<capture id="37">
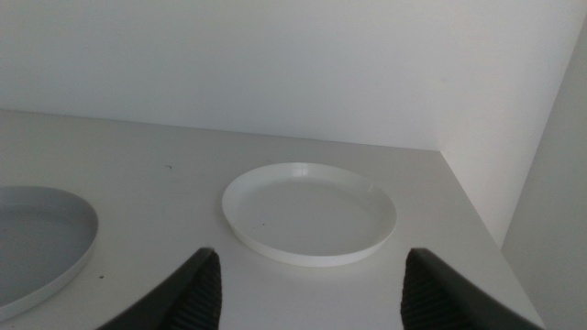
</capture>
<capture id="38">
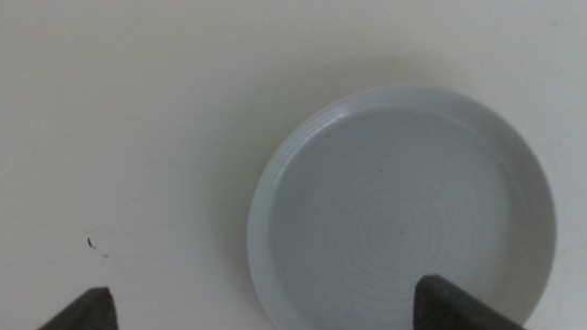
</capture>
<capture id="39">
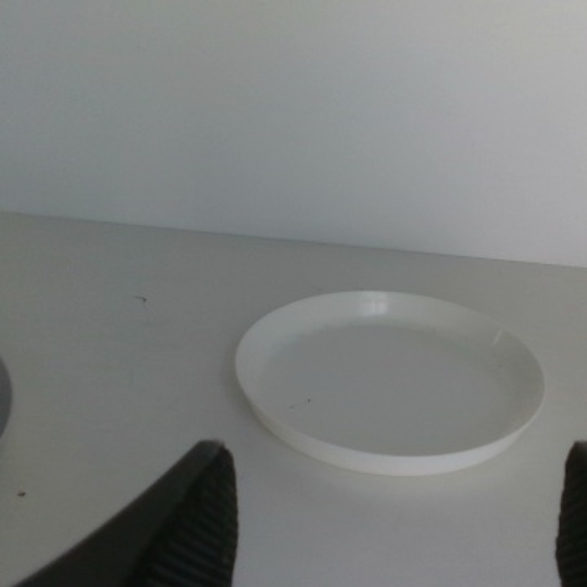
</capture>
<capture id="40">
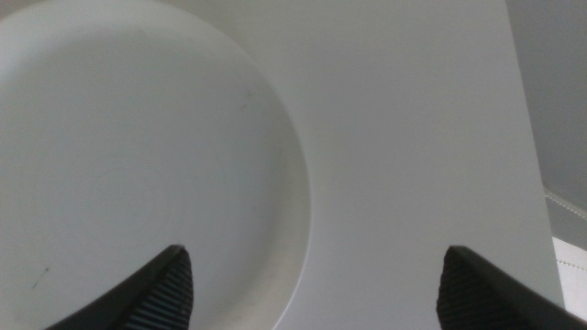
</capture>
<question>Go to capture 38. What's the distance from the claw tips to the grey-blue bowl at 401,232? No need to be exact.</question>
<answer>About 7 in straight-line.</answer>
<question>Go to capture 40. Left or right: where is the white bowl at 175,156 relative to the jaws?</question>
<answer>Left for the white bowl at 175,156.</answer>
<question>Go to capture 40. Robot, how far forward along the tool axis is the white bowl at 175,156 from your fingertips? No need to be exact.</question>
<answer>The white bowl at 175,156 is 4 in ahead.</answer>
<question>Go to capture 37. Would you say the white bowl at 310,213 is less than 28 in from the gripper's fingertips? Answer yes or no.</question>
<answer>yes</answer>
